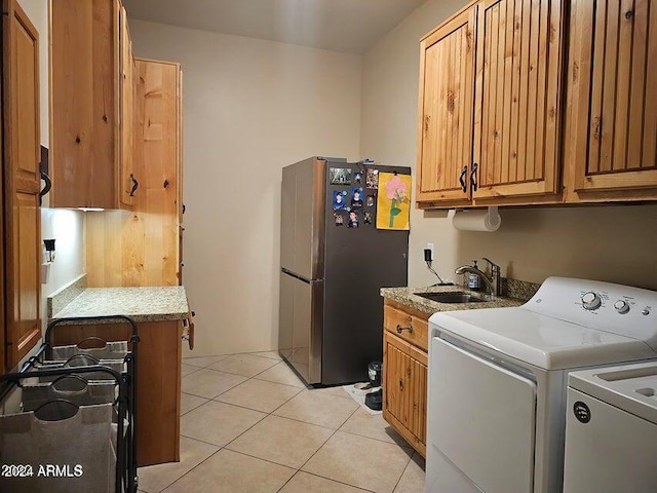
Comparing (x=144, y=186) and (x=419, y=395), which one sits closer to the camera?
(x=419, y=395)

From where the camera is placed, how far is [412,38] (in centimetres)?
351

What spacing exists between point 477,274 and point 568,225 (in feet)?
1.98

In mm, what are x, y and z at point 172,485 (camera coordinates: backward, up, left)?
(-2143, -1132, 738)

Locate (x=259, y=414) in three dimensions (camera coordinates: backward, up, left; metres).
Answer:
(-2.94, -1.09, 0.45)

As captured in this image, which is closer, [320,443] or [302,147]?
[320,443]

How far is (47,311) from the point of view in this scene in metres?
2.07

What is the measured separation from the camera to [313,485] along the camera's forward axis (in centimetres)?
218

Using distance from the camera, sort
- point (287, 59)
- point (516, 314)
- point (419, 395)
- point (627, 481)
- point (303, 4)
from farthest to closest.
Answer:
point (287, 59), point (303, 4), point (419, 395), point (516, 314), point (627, 481)

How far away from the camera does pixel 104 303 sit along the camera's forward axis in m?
2.42

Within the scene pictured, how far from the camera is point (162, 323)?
2.23 meters

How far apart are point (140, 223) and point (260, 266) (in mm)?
1465

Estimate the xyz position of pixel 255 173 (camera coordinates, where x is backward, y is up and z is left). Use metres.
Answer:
(-4.15, 0.67, 0.67)

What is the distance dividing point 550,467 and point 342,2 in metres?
3.23

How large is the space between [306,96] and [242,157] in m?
0.86

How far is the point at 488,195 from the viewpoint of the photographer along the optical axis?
6.92ft

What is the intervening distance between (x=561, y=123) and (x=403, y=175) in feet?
6.10

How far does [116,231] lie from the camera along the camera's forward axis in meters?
2.88

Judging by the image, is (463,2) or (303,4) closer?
(463,2)

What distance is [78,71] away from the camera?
197 centimetres

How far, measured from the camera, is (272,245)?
423 centimetres

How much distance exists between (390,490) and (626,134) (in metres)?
1.79

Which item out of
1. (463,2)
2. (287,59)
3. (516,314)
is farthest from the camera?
(287,59)
